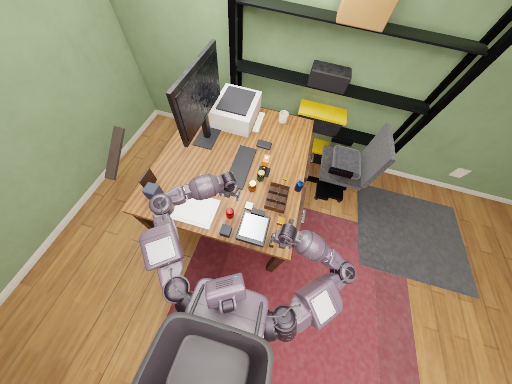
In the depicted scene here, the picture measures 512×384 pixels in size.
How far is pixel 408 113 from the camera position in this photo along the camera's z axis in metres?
2.03

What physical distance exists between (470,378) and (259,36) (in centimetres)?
360.7

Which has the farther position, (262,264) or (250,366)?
(262,264)

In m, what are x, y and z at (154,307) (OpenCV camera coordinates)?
(-0.929, 1.057, 1.762)

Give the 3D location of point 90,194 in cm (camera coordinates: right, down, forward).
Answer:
(-192.5, 2.9, 223.9)

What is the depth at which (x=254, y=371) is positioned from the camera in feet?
2.10

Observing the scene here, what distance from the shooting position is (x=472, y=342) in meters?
1.83

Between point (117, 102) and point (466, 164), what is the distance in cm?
425.7

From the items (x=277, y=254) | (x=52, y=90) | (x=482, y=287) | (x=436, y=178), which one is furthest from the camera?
(x=436, y=178)

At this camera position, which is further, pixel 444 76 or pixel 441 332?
pixel 441 332

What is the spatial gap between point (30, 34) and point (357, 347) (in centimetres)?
361.9

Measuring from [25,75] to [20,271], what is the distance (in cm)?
168.0

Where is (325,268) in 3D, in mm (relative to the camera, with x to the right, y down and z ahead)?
(734, 808, 2033)

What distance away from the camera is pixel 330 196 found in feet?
7.90

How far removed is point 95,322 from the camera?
5.492 feet

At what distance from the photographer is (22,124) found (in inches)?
59.07

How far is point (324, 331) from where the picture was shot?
69.16 inches

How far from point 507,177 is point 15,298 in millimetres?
5367

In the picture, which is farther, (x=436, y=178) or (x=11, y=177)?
(x=436, y=178)

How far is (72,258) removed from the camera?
190.7cm

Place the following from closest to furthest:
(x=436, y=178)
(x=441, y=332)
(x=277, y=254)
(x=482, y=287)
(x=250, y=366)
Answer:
1. (x=250, y=366)
2. (x=277, y=254)
3. (x=441, y=332)
4. (x=482, y=287)
5. (x=436, y=178)

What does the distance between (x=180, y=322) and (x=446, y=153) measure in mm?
3147

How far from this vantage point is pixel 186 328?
689 mm
